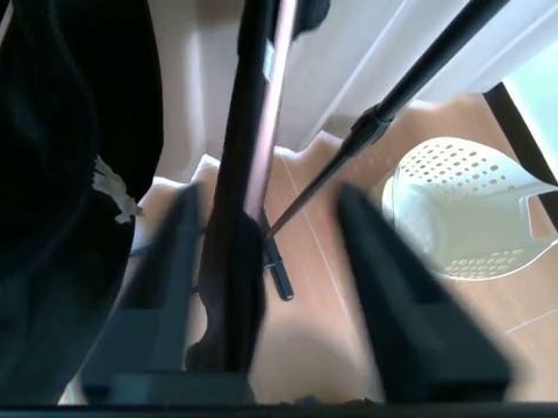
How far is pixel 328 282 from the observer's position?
1218 mm

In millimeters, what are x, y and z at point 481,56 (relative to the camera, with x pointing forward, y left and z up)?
(1172, -593, 452)

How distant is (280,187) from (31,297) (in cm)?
106.5

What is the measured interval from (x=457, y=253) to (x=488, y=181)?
0.254 metres

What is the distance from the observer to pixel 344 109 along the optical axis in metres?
1.005

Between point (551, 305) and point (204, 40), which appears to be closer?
point (204, 40)

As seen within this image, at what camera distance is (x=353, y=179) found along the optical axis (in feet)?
4.390

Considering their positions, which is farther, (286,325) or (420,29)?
(286,325)

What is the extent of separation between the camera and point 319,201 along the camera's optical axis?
4.265 ft

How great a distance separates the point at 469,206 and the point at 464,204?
0.013 metres

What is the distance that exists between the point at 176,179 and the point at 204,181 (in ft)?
0.321

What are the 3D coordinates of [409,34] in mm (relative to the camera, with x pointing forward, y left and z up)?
(734, -243, 329)

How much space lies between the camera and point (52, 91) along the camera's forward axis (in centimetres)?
20.1

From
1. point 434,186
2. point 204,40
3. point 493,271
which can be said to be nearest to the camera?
point 204,40

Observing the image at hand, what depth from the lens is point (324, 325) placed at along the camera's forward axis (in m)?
1.175

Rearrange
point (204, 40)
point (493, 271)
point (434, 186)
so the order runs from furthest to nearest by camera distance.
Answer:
point (434, 186) → point (493, 271) → point (204, 40)

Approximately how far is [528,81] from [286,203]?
3.051ft

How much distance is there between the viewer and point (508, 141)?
1.479 metres

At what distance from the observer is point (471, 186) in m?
1.176

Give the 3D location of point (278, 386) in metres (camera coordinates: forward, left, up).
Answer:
(1.096, 0.005, -0.515)

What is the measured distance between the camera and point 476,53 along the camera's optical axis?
115.3cm

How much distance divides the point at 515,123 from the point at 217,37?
4.053 ft
